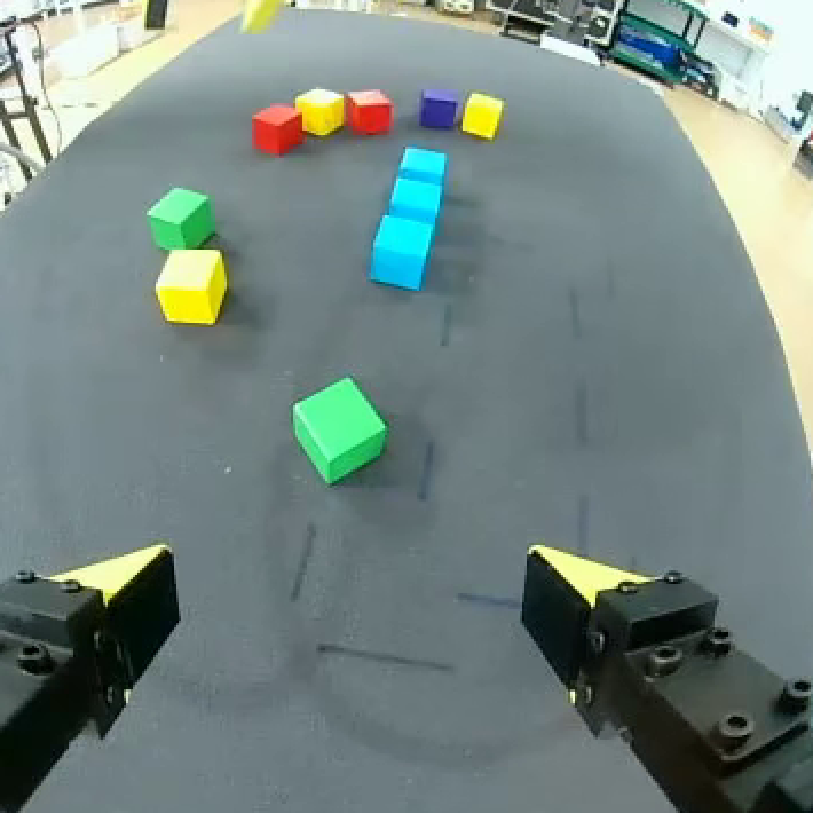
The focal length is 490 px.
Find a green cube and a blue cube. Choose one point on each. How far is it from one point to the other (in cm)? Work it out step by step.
Green cube: pixel (182, 223), depth ≈ 26.8 cm
Blue cube: pixel (401, 246), depth ≈ 26.6 cm
Offset across the image ≈ 13.3 cm
Depth offset = 26.8 − 26.6 = 0.2 cm
Total distance = √(offset across the image² + depth offset²) = √(13.3² + 0.2²) = 13.3 cm
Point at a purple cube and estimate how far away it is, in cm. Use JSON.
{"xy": [440, 104], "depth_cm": 37.8}
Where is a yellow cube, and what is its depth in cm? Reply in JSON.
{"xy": [193, 280], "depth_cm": 24.1}
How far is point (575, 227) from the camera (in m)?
0.337
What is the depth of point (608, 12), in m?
2.432
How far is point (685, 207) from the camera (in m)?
0.382
